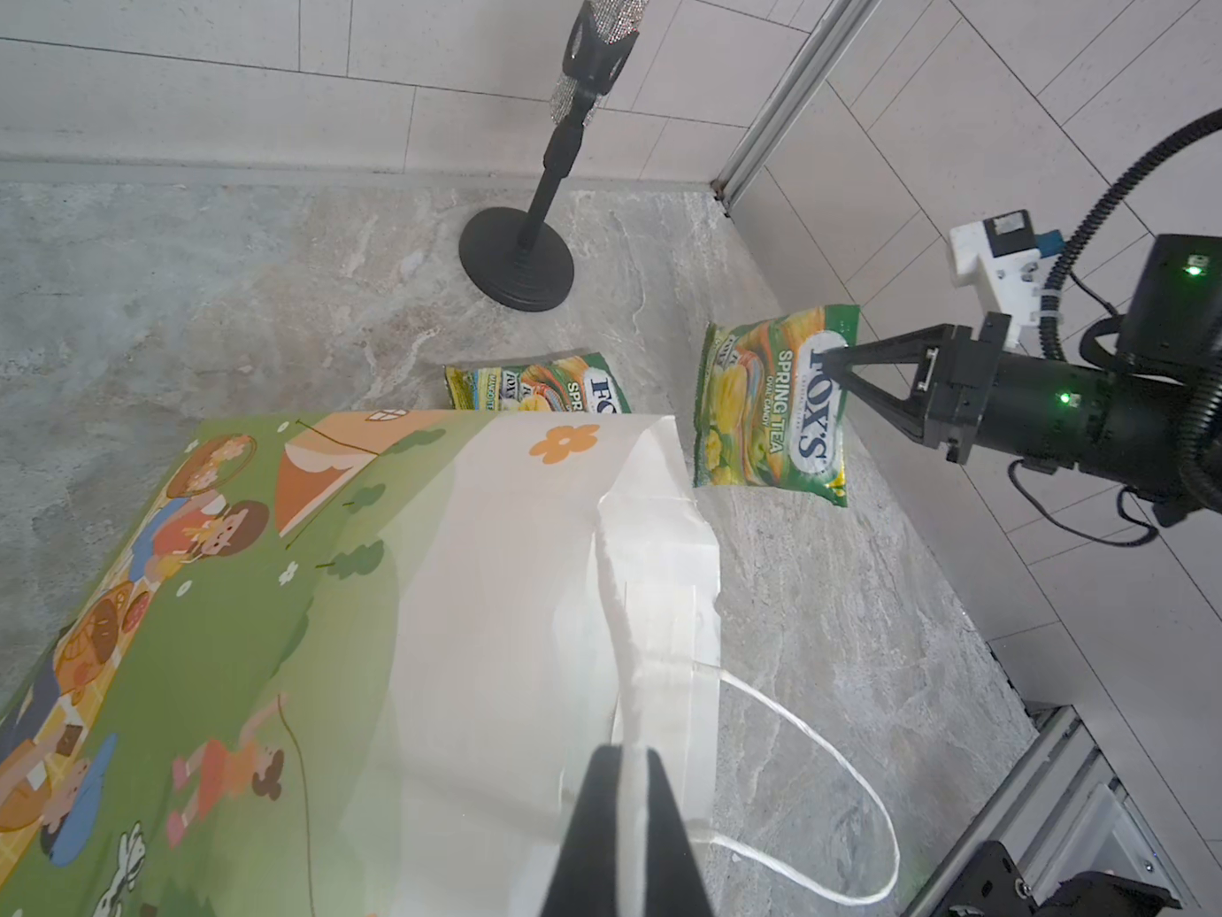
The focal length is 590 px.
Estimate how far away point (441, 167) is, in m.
0.604
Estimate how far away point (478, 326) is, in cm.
51.5
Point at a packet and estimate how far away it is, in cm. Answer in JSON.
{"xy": [771, 411], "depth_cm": 45.5}
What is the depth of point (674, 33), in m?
0.604
